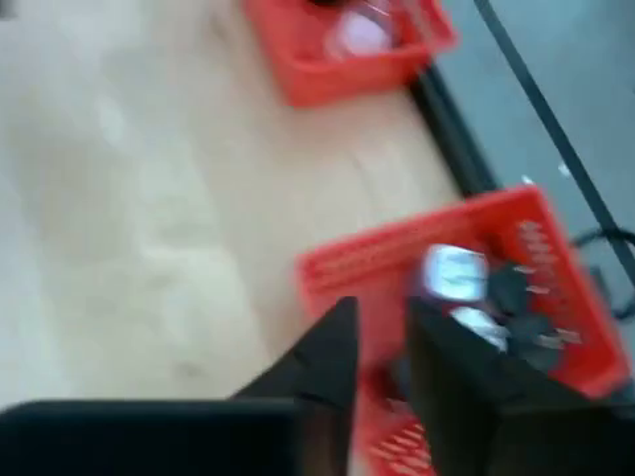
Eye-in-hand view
Taking 10 cm as the threshold, is the point at x=127, y=274 beyond it from the camera?
=> Yes
How far from the camera would you say the point at x=106, y=393 is? Roughly is fine.
=> 21 cm
farther from camera: the point at x=532, y=128 than the point at x=179, y=32?
=> Yes
